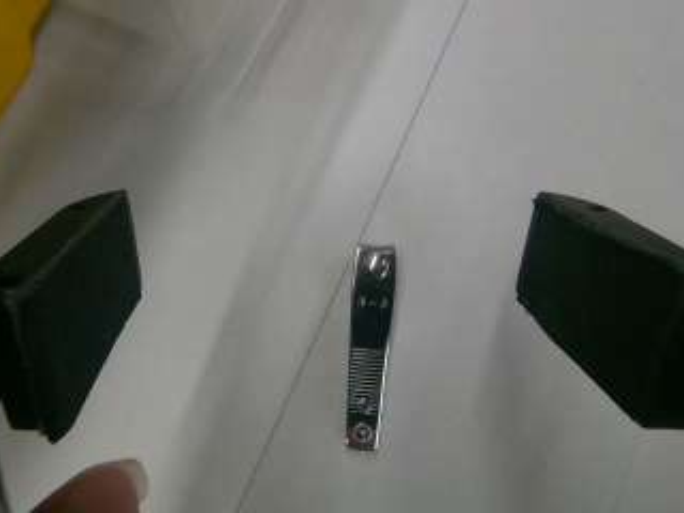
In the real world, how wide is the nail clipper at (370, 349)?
1 centimeter
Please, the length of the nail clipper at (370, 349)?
6 centimeters
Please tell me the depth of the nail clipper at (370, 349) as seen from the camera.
13 centimeters
